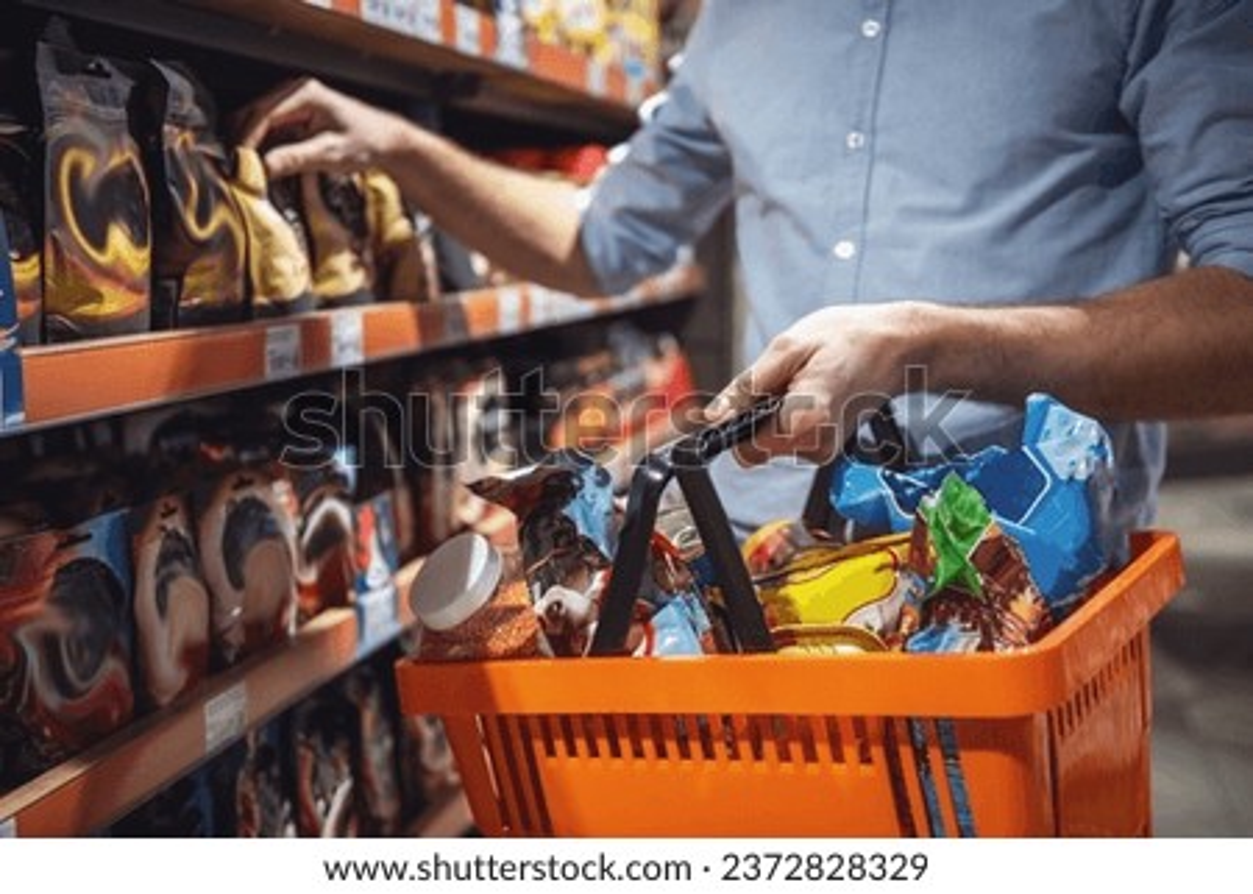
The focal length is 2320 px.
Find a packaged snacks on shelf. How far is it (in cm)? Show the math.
Position in the image: (93, 199)
Edges: (82, 54), (101, 335)
Span in pixels = sqrt((101 - 82)^2 + (335 - 54)^2) = 282 px
Real span ≈ 20.2 cm
Depth = focal length * real span / span in pixels = 2320 * 20.2 / 282 = 166.2 cm
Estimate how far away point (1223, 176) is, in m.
1.596
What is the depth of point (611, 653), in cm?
138.8
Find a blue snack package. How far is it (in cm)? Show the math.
Position in the image: (1017, 497)
Edges: (833, 480), (1109, 508)
Span in pixels = sqrt((1109 - 833)^2 + (508 - 480)^2) = 277 px
Real span ≈ 17.5 cm
Depth = focal length * real span / span in pixels = 2320 * 17.5 / 277 = 146.6 cm
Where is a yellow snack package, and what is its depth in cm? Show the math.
Position in the image: (842, 586)
Edges: (758, 594), (917, 577)
Span in pixels = sqrt((917 - 758)^2 + (594 - 577)^2) = 160 px
Real span ≈ 9.9 cm
Depth = focal length * real span / span in pixels = 2320 * 9.9 / 160 = 143.6 cm
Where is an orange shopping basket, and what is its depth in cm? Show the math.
Position in the image: (817, 728)
Edges: (405, 711), (1145, 717)
Span in pixels = sqrt((1145 - 405)^2 + (717 - 711)^2) = 740 px
Real span ≈ 44.0 cm
Depth = focal length * real span / span in pixels = 2320 * 44.0 / 740 = 137.9 cm
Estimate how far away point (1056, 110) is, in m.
1.724
